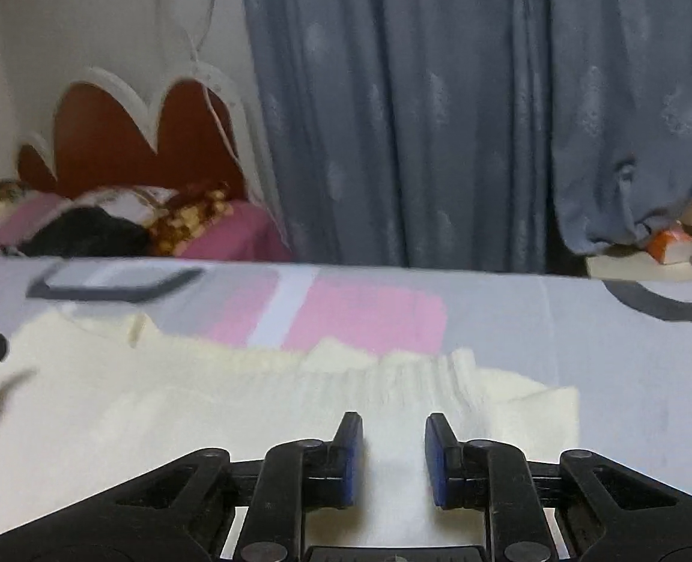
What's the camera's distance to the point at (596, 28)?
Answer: About 71.9 centimeters.
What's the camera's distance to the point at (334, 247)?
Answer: About 122.8 centimeters.
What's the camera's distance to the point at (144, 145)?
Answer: About 131.0 centimeters.
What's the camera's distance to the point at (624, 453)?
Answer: About 15.5 centimeters.
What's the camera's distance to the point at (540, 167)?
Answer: About 94.9 centimeters.
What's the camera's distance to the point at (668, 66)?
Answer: About 67.6 centimeters.
